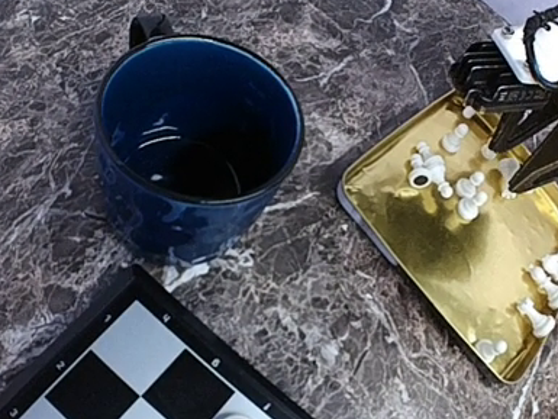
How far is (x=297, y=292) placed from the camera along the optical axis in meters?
0.27

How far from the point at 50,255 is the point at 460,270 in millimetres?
249

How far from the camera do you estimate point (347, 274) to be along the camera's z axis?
0.29 meters

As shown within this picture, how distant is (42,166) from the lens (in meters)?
0.26

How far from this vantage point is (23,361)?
0.696 feet

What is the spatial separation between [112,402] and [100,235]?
0.297ft

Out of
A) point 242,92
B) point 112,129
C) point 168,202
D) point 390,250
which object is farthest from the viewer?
point 390,250

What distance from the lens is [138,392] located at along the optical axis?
0.21 meters

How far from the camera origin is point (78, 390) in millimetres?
201

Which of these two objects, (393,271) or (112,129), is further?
(393,271)

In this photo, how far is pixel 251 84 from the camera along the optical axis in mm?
233

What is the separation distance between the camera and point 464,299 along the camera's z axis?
301 mm

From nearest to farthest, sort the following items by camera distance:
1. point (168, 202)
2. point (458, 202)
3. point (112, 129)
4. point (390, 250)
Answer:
point (168, 202) → point (112, 129) → point (390, 250) → point (458, 202)

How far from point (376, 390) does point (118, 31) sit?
283 mm

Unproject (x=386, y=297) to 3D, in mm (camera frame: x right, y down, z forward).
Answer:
(64, 52, 289)

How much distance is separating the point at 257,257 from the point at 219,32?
0.17 meters

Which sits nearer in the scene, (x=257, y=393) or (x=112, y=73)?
(x=112, y=73)

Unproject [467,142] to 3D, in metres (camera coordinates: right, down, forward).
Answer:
(0.147, -0.052, 0.367)

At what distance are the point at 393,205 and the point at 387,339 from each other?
8.8 centimetres

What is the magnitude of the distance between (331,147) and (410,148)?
63 mm

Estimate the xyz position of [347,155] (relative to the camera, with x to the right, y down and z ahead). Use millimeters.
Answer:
(45, -35, 326)

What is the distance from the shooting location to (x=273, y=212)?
0.29 meters

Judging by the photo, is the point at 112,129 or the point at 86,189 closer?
the point at 112,129
